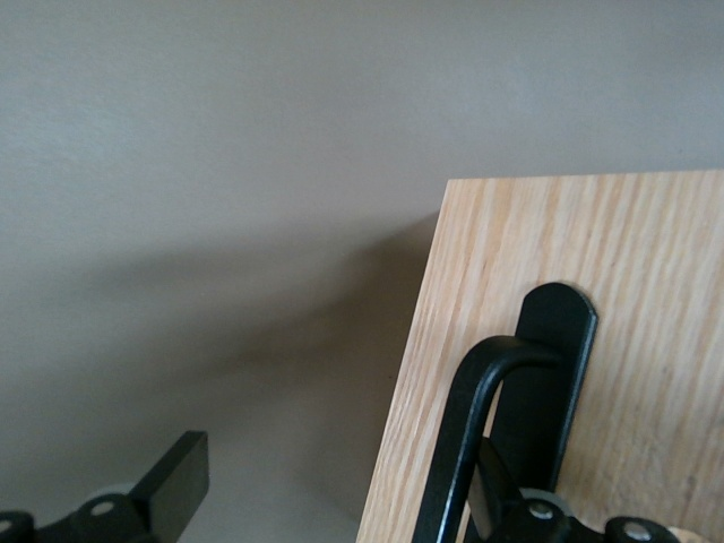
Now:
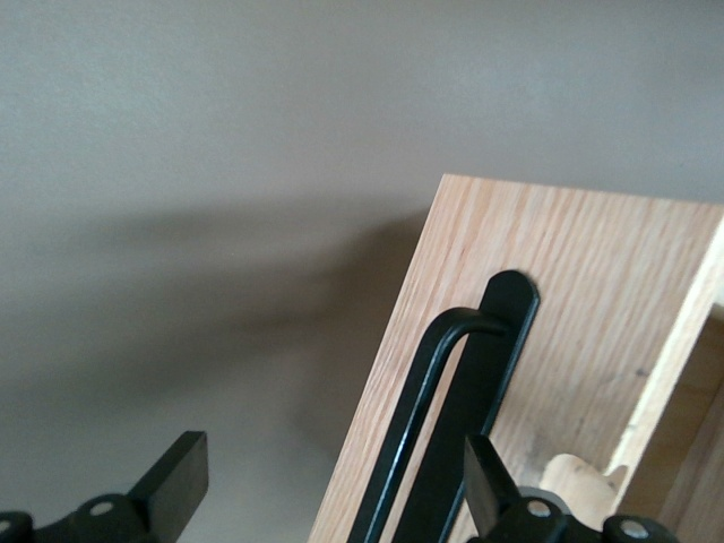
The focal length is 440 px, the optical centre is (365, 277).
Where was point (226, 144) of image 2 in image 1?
[189, 175]
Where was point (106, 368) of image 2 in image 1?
[78, 440]
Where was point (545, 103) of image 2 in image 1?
[530, 97]
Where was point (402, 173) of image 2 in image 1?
[386, 187]
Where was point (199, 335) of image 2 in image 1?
[181, 389]
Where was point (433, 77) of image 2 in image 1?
[408, 81]
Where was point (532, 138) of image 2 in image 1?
[521, 135]
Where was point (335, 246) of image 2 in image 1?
[323, 273]
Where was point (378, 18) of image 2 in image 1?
[340, 25]
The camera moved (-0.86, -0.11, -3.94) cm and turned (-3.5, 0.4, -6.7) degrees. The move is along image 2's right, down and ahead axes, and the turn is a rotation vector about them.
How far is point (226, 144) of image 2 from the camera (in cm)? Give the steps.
Match in image 1: (189, 175)
Lens distortion: small
With the camera's turn undone = (189, 175) rotated by (3.5, -0.4, 6.7) degrees = (197, 125)
Shift in x = 197 - 226 = -29 px
Pixels from centre = 197 - 365 = -168 px
Depth = (focal length * move right - pixels from centre * move ahead) / shift = (440 * (-0.86) - (-168) * (-3.94)) / (-29) = (-378.4 - 661.92) / (-29) = -1040.32 / (-29) = 35.9 cm
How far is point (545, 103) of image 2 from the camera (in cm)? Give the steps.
Match in image 1: (530, 97)
Lens distortion: small
With the camera's turn undone = (530, 97) rotated by (3.5, -0.4, 6.7) degrees = (553, 86)
Shift in y = 86 - 103 = -17 px
Pixels from centre = 86 - 277 = -191 px
Depth = (focal length * move down - pixels from centre * move ahead) / shift = (440 * (-0.11) - (-191) * (-3.94)) / (-17) = (-48.4 - 752.54) / (-17) = -800.94 / (-17) = 47.1 cm
